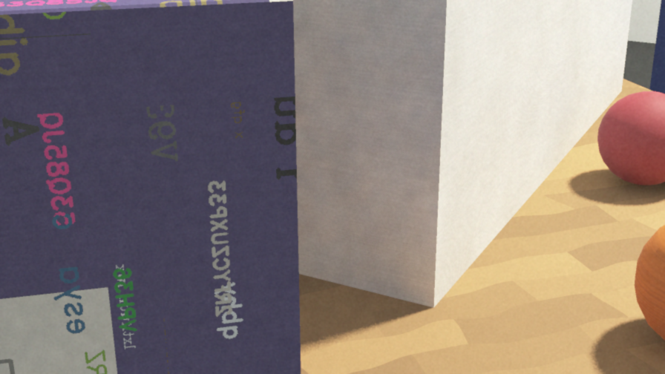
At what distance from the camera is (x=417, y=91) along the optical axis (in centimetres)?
39.3

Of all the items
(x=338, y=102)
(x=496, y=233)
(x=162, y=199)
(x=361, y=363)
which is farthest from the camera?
(x=496, y=233)

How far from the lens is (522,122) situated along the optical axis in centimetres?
50.4

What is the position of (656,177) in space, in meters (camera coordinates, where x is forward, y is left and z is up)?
(0.542, -0.191, 0.005)

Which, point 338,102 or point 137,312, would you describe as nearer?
point 137,312

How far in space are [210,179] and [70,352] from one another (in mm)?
69

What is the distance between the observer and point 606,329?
0.407 meters

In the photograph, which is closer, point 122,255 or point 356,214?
point 122,255

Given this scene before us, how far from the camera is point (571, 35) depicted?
0.568 m

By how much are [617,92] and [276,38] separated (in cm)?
54.1

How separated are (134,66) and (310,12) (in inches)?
6.50

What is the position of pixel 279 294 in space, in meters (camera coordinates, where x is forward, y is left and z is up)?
(0.288, 0.017, -0.034)

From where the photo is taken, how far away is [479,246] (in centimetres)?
47.4

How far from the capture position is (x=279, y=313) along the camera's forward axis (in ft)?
0.953

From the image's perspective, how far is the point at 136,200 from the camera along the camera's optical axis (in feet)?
0.872

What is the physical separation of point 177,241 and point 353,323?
0.157m

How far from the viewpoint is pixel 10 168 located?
0.834 ft

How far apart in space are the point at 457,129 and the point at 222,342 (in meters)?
0.169

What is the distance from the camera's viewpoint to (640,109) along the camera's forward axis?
1.760 ft

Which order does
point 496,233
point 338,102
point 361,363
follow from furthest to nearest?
1. point 496,233
2. point 338,102
3. point 361,363

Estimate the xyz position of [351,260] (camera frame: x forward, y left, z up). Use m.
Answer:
(0.440, -0.009, -0.035)

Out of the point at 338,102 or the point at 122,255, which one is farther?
the point at 338,102

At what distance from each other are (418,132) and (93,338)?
17.7 cm
